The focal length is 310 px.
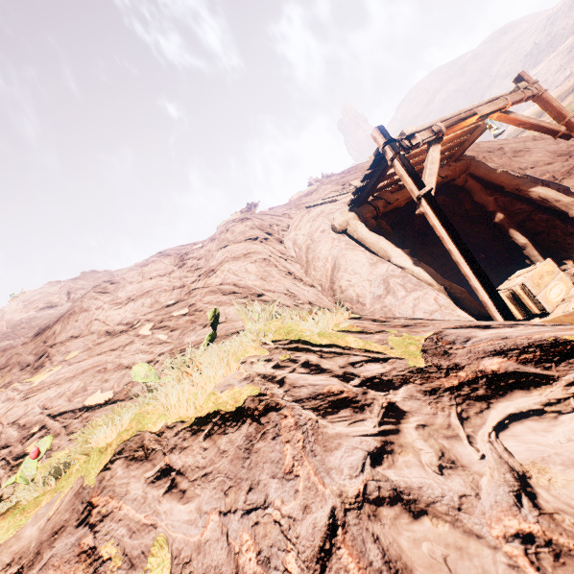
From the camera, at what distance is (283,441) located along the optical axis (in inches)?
45.6

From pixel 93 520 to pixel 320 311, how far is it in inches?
71.6

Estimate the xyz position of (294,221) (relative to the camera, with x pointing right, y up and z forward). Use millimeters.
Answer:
(210, 1988, 9265)

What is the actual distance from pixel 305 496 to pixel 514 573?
0.52 meters

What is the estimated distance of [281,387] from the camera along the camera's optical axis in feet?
4.76

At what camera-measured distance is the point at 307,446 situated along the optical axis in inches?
43.5

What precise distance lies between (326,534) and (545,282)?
5.86 metres

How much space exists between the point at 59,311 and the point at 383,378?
33823mm

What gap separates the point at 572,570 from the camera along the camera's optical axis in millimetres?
669

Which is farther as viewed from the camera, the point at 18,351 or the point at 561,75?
the point at 561,75

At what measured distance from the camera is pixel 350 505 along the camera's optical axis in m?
0.90

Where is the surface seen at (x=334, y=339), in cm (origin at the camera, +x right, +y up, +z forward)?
(28, -31, 186)

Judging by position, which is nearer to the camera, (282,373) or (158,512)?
(158,512)

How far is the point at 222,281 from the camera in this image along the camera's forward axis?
24.4 ft

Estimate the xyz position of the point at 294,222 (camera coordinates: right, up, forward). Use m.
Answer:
(0.21, 1.94, 9.20)

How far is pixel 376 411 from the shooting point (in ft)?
3.92

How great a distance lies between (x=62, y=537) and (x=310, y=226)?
25.0 ft

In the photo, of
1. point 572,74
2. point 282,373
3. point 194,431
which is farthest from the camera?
point 572,74

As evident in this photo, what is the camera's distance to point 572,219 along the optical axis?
7.83 metres

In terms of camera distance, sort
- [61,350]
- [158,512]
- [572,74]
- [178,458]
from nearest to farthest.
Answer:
[158,512] < [178,458] < [61,350] < [572,74]

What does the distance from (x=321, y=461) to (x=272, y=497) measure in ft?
0.64

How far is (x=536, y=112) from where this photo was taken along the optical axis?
6052 centimetres

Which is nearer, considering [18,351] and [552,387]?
[552,387]
